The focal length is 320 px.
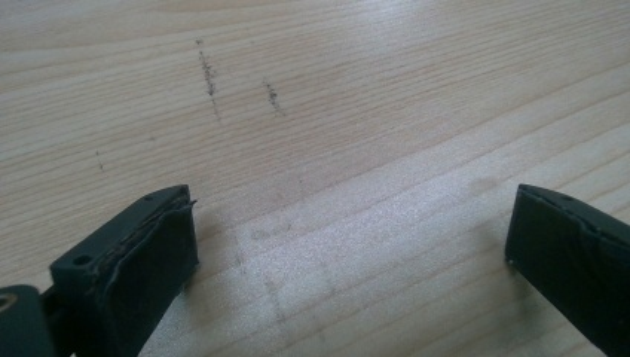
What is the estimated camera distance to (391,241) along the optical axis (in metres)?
0.099

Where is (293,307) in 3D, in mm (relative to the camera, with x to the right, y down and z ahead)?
(-6, 36, 91)

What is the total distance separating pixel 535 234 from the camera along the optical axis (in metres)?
0.073

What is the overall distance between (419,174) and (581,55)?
0.286 ft

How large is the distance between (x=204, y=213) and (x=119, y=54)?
80 millimetres

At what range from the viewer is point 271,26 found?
135 mm

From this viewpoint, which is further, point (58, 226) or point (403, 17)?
point (403, 17)

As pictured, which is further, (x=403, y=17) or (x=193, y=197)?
(x=403, y=17)

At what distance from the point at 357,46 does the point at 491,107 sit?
0.184ft

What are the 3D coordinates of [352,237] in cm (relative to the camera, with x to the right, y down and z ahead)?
(1.1, 1.8, 9.9)

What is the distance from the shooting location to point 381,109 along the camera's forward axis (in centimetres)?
11.8

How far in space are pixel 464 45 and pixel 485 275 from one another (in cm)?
9.0

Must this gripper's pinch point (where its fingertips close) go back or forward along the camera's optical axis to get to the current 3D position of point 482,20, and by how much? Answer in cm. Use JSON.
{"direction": "forward", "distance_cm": 2.2}

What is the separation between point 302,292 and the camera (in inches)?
3.66

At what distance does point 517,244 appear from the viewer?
0.085 meters

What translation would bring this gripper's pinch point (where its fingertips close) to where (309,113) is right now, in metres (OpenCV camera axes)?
(-0.012, -0.031, 0.004)

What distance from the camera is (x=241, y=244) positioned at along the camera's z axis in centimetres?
9.9

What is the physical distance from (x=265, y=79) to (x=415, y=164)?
6.4 cm

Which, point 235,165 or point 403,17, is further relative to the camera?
point 403,17

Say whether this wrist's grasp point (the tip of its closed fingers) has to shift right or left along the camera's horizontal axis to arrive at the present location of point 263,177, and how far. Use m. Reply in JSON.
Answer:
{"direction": "left", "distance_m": 0.027}

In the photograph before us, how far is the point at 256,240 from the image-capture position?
9.9 centimetres

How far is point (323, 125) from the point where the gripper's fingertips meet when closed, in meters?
0.027

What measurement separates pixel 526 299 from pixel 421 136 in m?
0.059

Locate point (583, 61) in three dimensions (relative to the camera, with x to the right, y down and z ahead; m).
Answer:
(0.105, -0.046, 0.126)

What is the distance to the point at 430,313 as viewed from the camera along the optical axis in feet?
0.296
